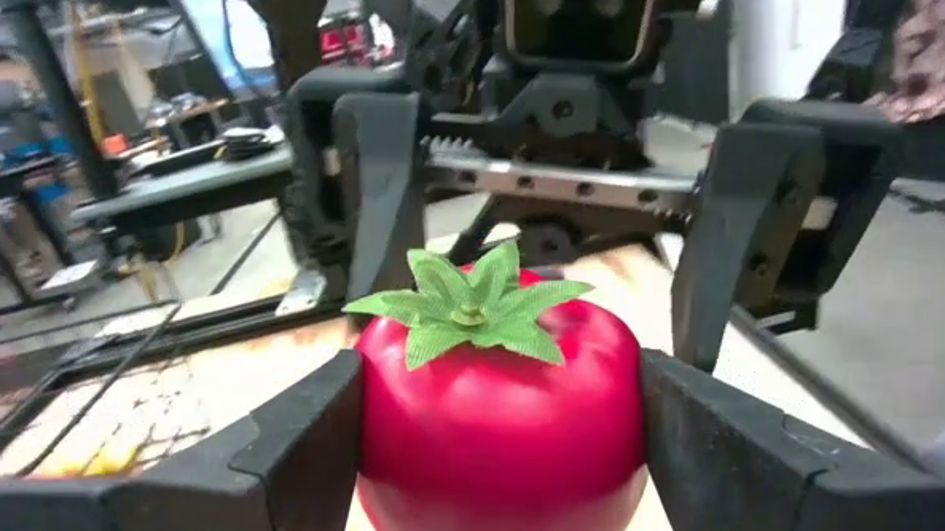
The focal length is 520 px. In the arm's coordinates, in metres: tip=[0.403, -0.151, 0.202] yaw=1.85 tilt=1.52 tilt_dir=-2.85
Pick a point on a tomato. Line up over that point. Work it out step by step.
Tomato: at (501, 482)
Where the gripper would land: (501, 370)
Error right in the image: about -0.003 m
Error up in the image: about -0.028 m
Image right, in the arm's axes = (cos(yaw), sin(yaw)) = (cos(1.85), sin(1.85)) = (-0.276, 0.961)
Image up, in the arm's axes = (-sin(yaw), cos(yaw)) = (-0.961, -0.276)
Move = error right * image right + error up * image up = -0.003 * (-0.276, 0.961) + (-0.028) * (-0.961, -0.276) = (0.028, 0.005) m
New position = tip + move = (0.403, -0.151) + (0.028, 0.005) = (0.431, -0.146) m
Length of the move = sqrt(0.028^2 + 0.005^2) = 0.028 m
Lined up already (within 0.02 m)? 0.028 >= 0.02, so no
